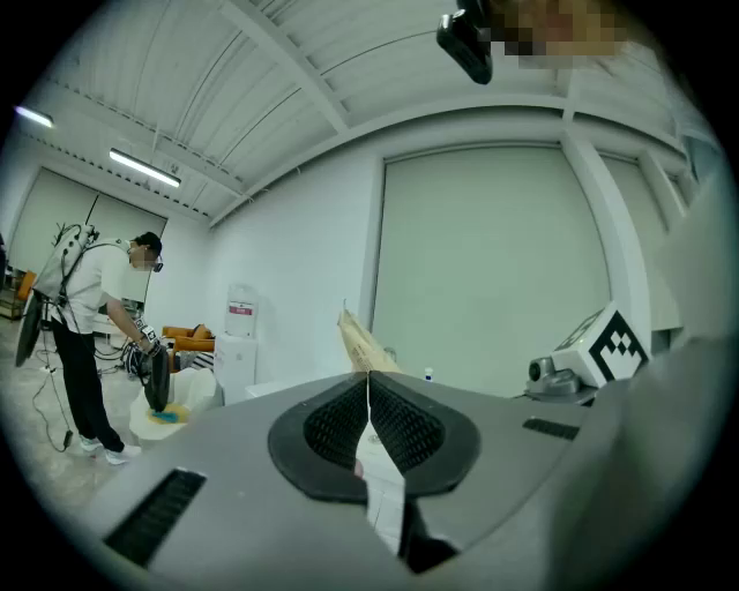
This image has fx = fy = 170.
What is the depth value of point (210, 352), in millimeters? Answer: 1480
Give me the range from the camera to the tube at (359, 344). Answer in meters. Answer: 0.167
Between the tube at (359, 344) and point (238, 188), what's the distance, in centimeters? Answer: 307.3
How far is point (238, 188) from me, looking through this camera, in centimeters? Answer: 197.0
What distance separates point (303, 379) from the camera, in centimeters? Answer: 87.0
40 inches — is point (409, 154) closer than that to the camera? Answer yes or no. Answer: no
